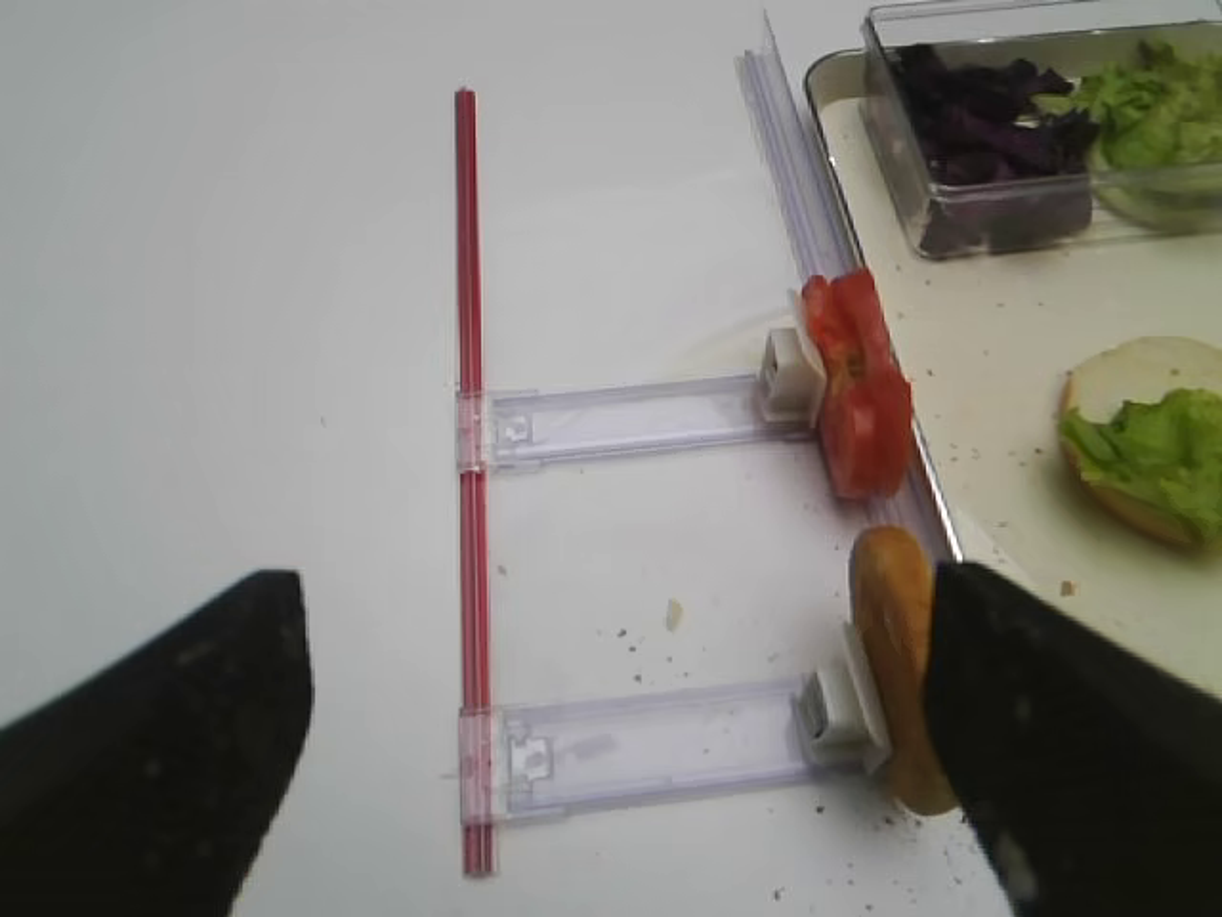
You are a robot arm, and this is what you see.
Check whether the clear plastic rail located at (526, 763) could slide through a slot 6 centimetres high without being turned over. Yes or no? Yes.
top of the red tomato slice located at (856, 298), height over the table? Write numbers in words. Seven centimetres.
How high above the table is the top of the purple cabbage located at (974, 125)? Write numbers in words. Three centimetres.
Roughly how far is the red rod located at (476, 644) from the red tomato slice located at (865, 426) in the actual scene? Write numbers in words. Seventeen centimetres.
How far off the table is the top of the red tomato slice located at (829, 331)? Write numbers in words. Six centimetres.
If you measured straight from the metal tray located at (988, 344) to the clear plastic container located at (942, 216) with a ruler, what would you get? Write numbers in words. Six centimetres.
